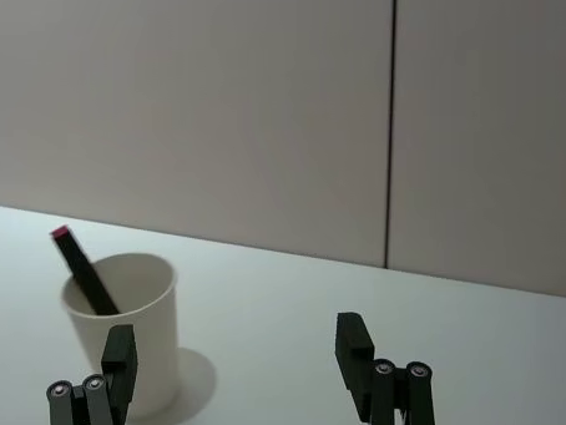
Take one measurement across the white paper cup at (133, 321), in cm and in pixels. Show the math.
Real span ≈ 12.7 cm
Opposite edges: (105, 258), (170, 401)
Span in pixels = √((170 − 105)² + (401 − 258)²) = 157 px
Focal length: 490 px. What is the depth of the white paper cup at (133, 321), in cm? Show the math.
Distance = focal length × real span ÷ span in pixels = 490 × 12.7 ÷ 157 = 39.6 cm
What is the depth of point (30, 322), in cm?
52.8
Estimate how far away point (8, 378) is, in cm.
45.6
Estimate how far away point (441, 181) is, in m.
0.474
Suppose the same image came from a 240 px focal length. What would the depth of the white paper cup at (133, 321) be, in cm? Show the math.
Distance = focal length × real span ÷ span in pixels = 240 × 12.7 ÷ 157 = 19.4 cm
